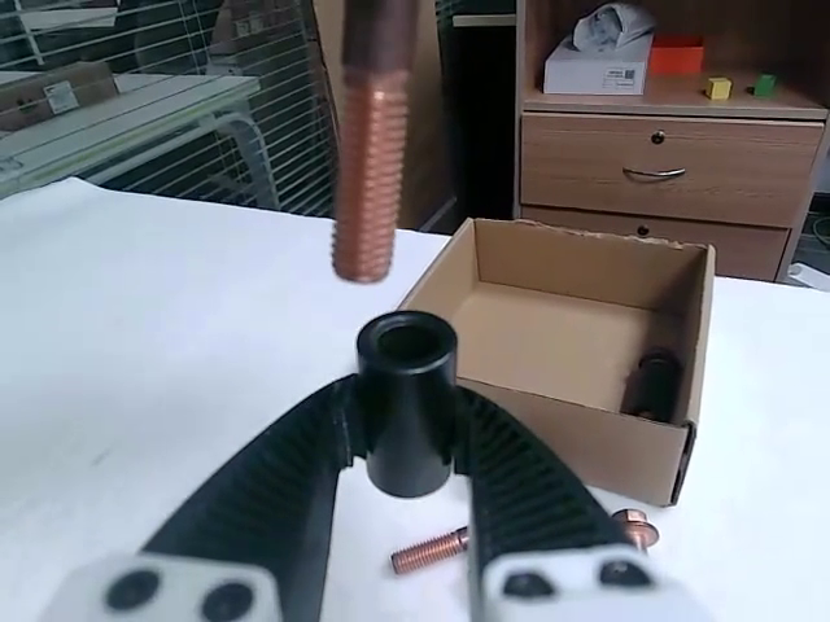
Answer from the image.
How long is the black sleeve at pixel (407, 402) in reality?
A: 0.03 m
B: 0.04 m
B

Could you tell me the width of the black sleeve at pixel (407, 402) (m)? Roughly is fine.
0.02 m

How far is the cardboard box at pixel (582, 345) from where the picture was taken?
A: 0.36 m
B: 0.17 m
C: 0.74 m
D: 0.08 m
A

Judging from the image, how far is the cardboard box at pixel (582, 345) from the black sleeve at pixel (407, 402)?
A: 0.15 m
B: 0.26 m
B

